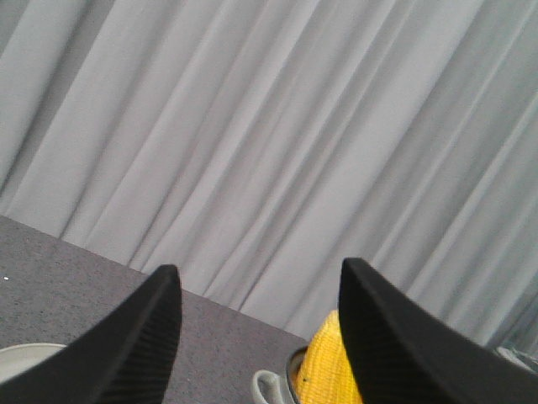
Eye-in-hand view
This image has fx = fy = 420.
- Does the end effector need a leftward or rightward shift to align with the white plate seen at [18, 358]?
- left
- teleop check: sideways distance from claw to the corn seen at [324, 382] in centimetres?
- right: 7.5 centimeters
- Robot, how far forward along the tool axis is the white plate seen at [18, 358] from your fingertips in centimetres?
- 24.3 centimeters
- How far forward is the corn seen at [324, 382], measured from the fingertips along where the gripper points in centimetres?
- 24.6 centimeters
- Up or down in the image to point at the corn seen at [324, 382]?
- down
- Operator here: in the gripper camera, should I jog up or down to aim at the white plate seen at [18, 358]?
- down
